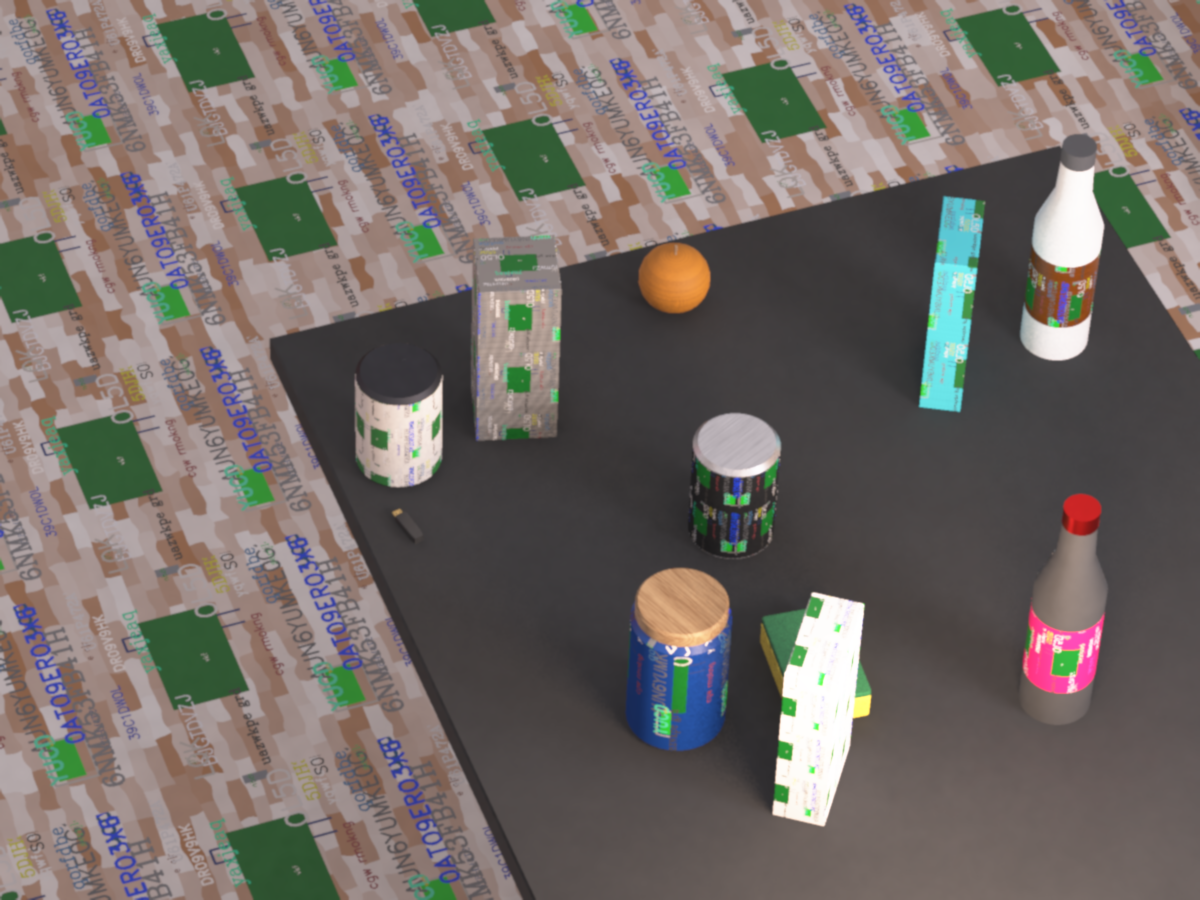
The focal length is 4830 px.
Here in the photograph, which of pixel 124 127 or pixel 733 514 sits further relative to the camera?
pixel 124 127

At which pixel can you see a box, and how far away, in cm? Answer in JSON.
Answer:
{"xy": [951, 303], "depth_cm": 415.8}

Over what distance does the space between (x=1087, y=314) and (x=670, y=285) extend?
0.370 meters

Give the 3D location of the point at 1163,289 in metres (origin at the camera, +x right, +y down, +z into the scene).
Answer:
(0.613, -0.175, 5.260)

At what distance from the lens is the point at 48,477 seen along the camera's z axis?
5.018 meters

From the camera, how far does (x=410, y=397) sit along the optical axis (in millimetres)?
4091

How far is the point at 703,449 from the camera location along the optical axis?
4.058 metres

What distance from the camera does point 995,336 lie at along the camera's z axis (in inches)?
170.00

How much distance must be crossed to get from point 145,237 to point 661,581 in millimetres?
1506

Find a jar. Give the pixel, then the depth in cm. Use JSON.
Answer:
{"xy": [678, 659], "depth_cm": 388.3}

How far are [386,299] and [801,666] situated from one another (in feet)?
4.918

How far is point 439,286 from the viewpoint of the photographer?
523.1 cm

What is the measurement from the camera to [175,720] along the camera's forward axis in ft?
15.727

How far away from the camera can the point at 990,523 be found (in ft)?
13.646

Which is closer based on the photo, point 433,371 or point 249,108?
point 433,371

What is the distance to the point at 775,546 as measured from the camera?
4134mm

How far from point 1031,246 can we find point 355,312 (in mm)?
1150

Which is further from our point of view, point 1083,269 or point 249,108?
point 249,108

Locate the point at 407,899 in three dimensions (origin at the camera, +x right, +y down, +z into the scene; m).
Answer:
(-0.185, 0.432, 4.646)
